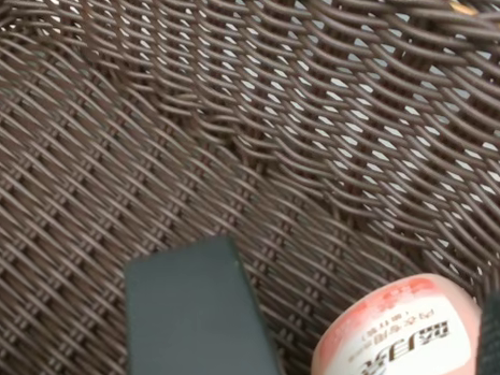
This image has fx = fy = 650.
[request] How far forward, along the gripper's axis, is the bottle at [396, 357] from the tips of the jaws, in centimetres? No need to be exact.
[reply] 3 centimetres
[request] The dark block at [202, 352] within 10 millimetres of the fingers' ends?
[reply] no
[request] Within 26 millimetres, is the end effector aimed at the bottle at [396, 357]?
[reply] no
